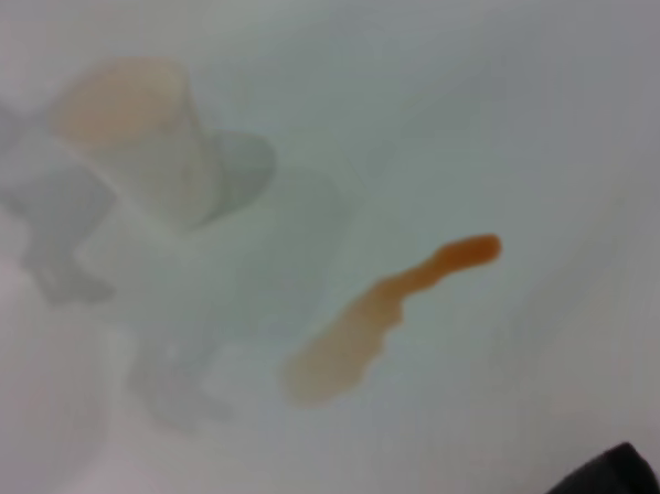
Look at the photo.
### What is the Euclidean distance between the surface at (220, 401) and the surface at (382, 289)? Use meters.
0.096

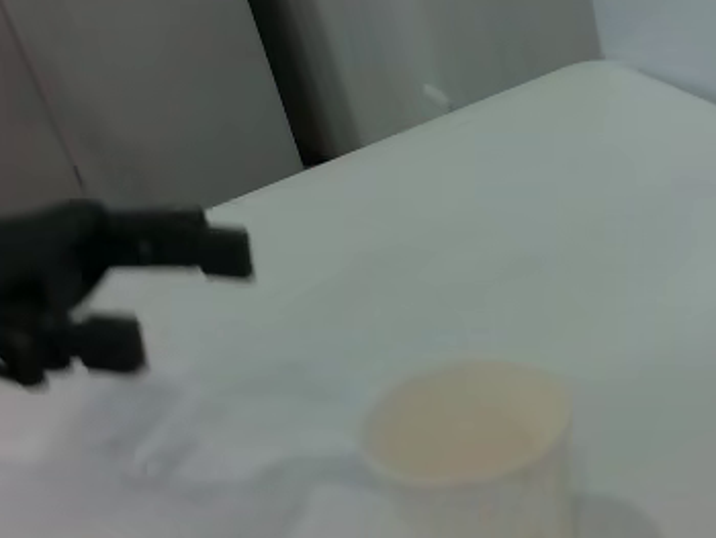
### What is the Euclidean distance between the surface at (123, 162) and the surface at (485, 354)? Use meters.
1.194

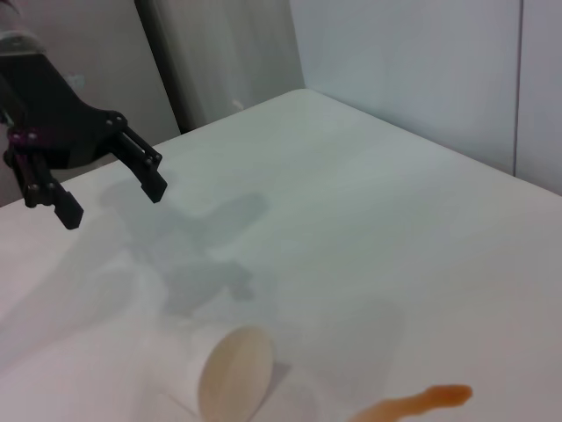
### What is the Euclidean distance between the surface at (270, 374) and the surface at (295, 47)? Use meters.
0.657

